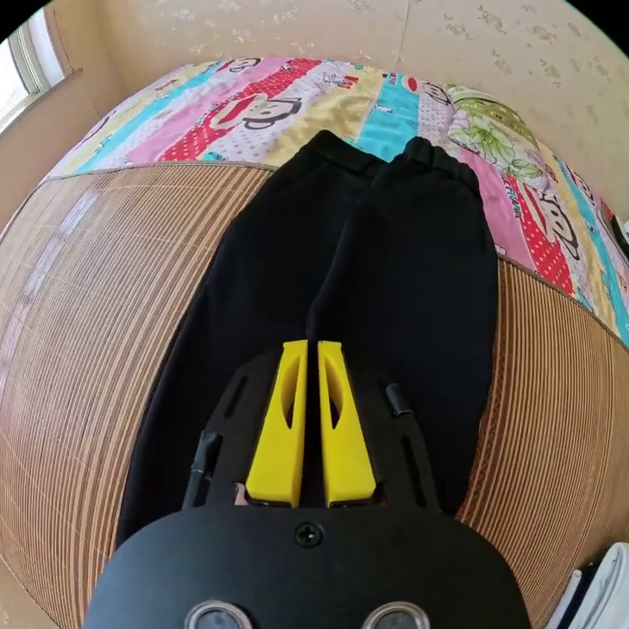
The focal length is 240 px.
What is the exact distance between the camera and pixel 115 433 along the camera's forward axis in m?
0.182

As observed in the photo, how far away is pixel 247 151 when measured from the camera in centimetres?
34.0

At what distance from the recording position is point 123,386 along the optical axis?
0.662ft

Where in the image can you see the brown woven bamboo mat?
[66,313]

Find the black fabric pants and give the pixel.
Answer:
(342, 270)

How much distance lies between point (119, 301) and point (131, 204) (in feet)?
0.594

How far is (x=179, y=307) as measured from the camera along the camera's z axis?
0.234 meters

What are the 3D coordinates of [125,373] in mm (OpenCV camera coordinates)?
(-203, 56, 207)

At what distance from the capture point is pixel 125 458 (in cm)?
17.1

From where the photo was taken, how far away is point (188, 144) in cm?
36.1

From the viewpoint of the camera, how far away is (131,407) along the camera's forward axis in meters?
0.194

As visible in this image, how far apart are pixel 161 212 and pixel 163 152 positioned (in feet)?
0.639

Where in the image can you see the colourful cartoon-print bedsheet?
(240,110)

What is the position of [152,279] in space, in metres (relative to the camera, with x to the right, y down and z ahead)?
(-0.190, -0.046, 0.249)

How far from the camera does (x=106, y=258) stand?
0.864ft

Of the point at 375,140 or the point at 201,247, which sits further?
the point at 375,140

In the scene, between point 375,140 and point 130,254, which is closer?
point 130,254

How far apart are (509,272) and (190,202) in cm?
44.6

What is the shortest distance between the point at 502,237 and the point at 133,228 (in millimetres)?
553
